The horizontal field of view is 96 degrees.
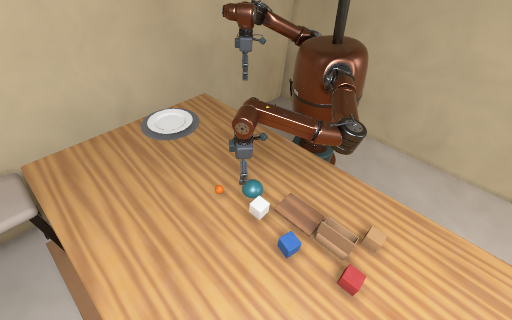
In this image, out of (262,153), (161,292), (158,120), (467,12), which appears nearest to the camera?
(161,292)

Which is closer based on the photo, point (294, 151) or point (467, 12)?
point (294, 151)

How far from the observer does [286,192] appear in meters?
1.06

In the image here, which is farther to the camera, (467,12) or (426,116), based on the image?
(426,116)

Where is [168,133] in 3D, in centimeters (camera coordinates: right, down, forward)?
(-49.1, -14.9, 128.7)

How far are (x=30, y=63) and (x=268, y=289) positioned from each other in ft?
5.32

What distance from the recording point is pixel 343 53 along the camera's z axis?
1072 mm

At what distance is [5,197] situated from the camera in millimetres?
1267

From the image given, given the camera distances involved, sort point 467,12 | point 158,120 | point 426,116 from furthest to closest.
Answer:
point 426,116 → point 467,12 → point 158,120

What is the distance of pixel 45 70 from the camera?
4.188 ft

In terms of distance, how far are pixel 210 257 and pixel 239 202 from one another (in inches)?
10.21

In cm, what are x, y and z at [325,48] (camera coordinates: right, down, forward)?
(34.0, -54.6, 112.4)

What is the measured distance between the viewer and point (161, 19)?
1.60 metres

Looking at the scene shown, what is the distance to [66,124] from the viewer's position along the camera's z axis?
1483mm

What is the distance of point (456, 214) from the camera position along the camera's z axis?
6.461 ft

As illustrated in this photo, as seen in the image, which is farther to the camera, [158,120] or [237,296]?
[158,120]

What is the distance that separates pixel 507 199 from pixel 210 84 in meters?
2.96

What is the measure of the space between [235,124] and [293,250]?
48.4cm

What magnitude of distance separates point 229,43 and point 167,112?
1.10 meters

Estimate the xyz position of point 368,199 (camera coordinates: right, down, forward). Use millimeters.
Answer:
(518, 182, 1057)

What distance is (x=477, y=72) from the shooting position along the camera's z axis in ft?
6.00

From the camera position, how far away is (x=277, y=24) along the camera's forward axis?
50.68 inches

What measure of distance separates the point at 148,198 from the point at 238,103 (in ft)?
6.25
